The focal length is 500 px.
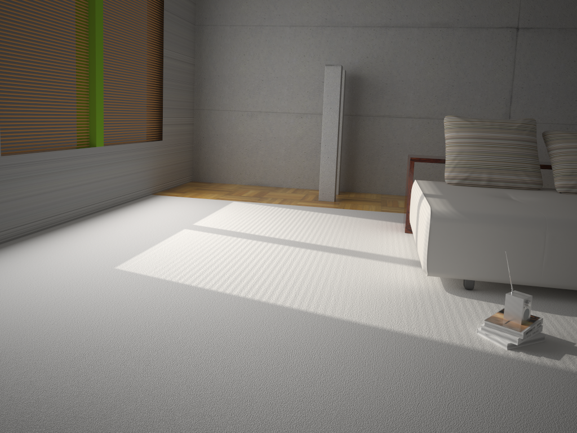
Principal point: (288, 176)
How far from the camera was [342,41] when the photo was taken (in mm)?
6940

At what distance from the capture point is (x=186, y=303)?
277 centimetres

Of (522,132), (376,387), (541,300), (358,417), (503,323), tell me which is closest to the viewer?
(358,417)

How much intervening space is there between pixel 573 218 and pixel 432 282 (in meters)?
0.93

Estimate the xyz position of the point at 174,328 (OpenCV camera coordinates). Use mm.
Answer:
(-556, 743, 2439)

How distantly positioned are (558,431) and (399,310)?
1095 millimetres

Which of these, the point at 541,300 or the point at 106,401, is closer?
the point at 106,401

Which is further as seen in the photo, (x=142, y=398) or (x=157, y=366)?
(x=157, y=366)

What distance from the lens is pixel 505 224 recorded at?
3001 mm

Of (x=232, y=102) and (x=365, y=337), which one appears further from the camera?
(x=232, y=102)

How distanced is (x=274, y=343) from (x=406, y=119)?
5.13m

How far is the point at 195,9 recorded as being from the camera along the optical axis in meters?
7.26

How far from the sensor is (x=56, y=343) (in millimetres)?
2232

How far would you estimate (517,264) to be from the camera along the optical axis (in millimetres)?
3010

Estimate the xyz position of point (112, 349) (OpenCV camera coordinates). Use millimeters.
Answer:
(-778, 762, 2200)

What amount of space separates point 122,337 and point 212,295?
2.19ft

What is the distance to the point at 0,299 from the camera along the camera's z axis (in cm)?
271

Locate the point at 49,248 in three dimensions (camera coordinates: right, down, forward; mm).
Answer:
(-1772, 537, 3699)

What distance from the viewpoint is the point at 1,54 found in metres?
3.76

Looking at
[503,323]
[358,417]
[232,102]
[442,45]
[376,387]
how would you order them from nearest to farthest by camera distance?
[358,417], [376,387], [503,323], [442,45], [232,102]

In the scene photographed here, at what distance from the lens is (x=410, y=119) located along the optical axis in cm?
689

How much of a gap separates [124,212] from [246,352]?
128 inches

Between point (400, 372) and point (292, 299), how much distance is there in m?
0.91
